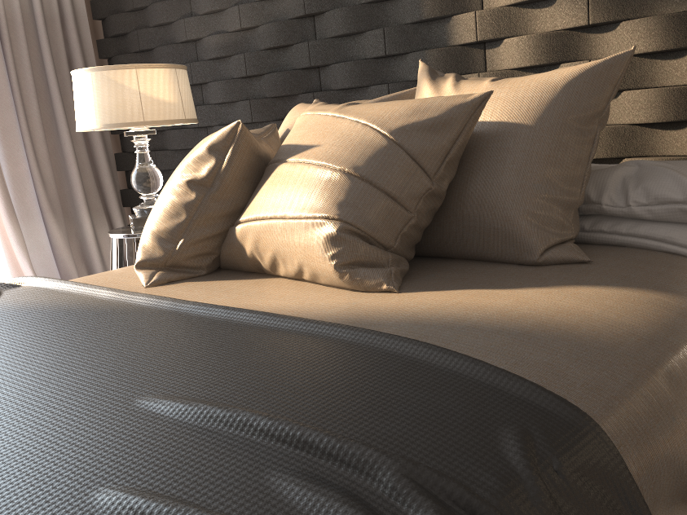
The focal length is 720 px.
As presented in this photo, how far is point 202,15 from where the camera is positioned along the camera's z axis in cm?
335

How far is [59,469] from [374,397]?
362mm

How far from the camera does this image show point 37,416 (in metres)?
0.96

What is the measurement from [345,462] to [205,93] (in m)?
2.97

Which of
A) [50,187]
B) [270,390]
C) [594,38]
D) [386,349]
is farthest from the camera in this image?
[50,187]

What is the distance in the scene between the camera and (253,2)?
3.09m

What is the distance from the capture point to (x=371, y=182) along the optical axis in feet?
5.04

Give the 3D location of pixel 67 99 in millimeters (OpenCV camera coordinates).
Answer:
(-1437, -830, 3930)

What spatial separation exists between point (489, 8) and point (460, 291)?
133 cm

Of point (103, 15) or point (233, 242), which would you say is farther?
point (103, 15)

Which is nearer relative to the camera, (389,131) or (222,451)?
(222,451)

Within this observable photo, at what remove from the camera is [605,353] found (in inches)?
43.0

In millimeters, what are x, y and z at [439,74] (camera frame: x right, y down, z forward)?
(273, -518, 2015)

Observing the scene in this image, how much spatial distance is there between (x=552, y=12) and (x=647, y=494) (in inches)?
66.0

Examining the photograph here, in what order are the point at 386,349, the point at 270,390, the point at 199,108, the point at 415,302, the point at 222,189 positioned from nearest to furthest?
1. the point at 270,390
2. the point at 386,349
3. the point at 415,302
4. the point at 222,189
5. the point at 199,108

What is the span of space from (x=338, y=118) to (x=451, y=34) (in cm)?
98

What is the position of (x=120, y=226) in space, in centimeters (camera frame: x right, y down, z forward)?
(-121, -17, 406)

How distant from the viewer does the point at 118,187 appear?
412 cm

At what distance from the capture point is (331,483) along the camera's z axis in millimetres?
735

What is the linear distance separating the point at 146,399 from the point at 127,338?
0.32m

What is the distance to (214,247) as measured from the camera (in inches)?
72.1

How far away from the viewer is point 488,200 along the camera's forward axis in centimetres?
161

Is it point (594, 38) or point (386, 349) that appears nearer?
point (386, 349)
